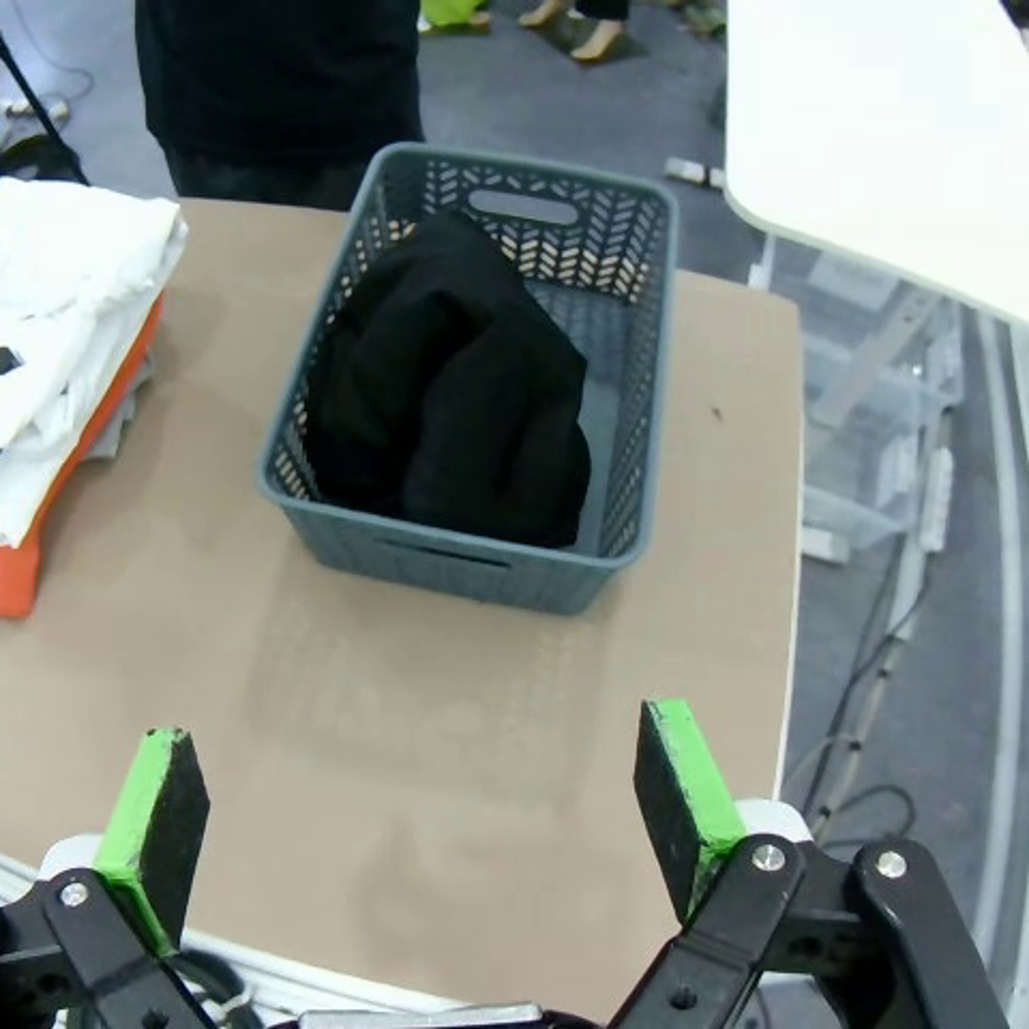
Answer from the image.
Operator: Can the hand, opened 70 millimetres, get around the black garment? Return a boolean.
Robot: false
Operator: depth of the black garment
Give it in millimetres. Digits only.
Robot: 418
